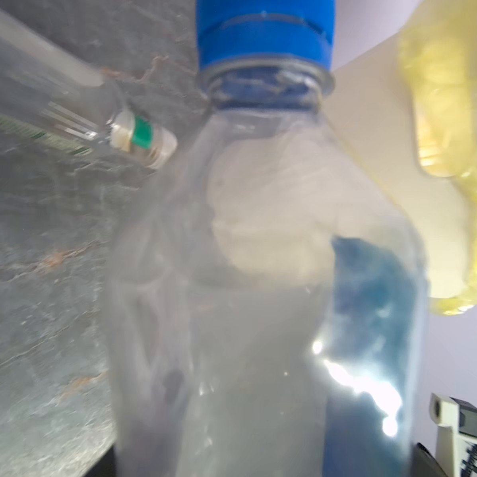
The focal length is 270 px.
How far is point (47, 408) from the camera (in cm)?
21.2
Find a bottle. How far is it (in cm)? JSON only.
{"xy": [1, 76], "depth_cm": 16.2}
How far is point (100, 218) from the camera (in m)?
0.252
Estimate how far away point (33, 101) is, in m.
0.177
